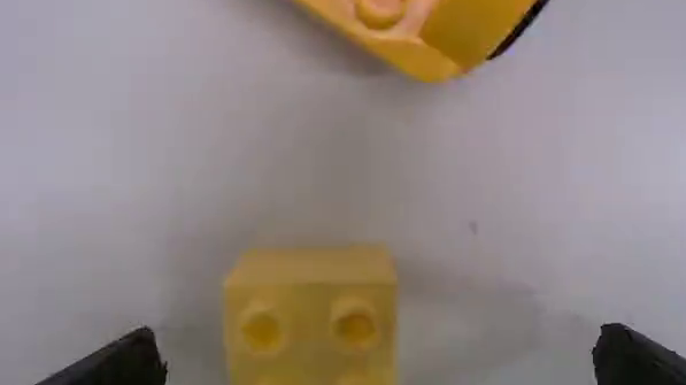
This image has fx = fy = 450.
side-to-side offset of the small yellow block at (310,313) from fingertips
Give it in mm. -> Roughly 13 millimeters to the left.
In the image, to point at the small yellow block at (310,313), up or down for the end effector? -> Up, in the camera frame.
